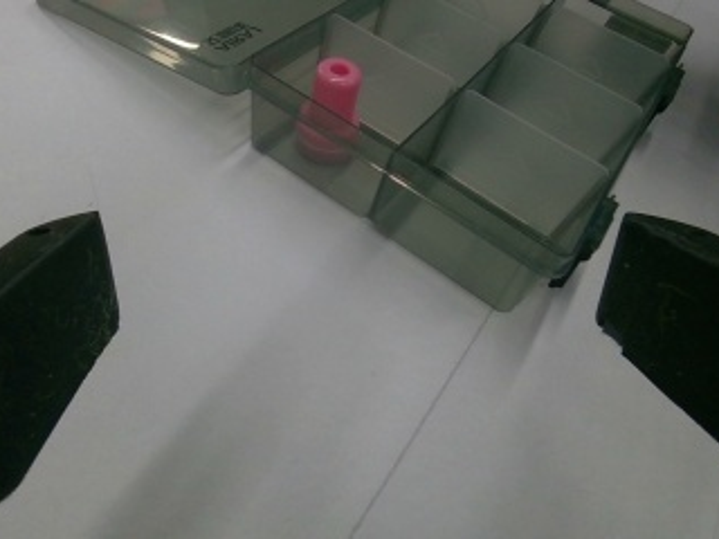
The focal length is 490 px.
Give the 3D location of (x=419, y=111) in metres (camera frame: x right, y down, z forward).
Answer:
(0.024, -0.065, 0.203)

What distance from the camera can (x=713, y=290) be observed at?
0.237 ft

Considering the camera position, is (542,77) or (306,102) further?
(542,77)

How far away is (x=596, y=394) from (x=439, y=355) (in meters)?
0.058

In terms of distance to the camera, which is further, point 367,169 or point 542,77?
point 542,77

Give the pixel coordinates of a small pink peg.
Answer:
(331, 104)

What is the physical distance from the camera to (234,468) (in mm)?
137

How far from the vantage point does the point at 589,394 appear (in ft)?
0.578

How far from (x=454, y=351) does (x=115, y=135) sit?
160 millimetres

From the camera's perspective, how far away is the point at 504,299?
7.06 inches

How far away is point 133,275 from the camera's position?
16.3 centimetres

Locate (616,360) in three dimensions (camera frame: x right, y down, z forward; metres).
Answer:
(0.095, 0.034, 0.187)

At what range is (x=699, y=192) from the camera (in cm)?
25.5

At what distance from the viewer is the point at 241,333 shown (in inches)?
6.30

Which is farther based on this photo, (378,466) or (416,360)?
(416,360)

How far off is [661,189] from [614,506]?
16.2 centimetres

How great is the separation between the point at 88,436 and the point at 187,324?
43 mm

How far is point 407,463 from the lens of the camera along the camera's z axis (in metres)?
0.149
